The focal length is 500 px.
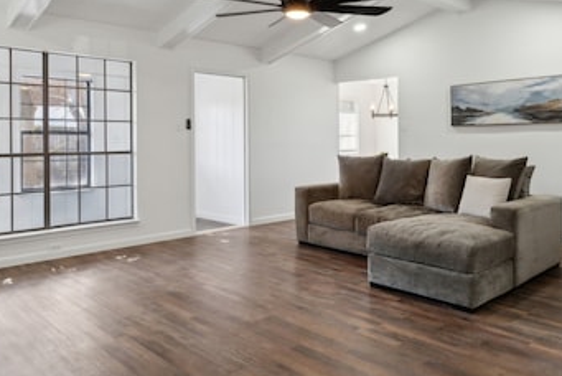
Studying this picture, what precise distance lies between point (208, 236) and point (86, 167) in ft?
5.47

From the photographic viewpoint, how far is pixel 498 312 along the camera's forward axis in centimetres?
359

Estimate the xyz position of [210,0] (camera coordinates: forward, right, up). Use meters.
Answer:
(5.08, -0.73, 1.95)

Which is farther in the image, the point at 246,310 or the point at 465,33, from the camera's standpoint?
the point at 465,33

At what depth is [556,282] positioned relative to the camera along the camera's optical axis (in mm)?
4227

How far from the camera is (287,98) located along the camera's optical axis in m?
7.51

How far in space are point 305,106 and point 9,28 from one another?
4.17 meters

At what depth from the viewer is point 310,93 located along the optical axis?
25.6 ft

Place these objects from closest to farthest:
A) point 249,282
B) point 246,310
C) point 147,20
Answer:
point 246,310 < point 249,282 < point 147,20

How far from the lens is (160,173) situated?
6164mm

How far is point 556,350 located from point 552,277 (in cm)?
165

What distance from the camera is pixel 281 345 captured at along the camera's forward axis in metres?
3.11

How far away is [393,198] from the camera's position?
17.9ft

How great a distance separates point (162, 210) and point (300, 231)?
68.1 inches

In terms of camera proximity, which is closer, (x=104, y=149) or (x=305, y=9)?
(x=305, y=9)

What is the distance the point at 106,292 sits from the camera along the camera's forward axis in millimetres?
4239

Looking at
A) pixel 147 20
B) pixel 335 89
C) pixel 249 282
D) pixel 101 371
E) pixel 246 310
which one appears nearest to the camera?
pixel 101 371

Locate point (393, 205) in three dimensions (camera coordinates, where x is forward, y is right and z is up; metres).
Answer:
(5.40, 1.22, -0.17)

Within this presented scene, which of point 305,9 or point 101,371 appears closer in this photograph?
point 101,371

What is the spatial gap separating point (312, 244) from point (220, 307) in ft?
6.97

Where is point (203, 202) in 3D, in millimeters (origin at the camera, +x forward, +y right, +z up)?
(8238, -1235, -195)

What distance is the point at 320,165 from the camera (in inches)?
320

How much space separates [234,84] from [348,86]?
2972 millimetres
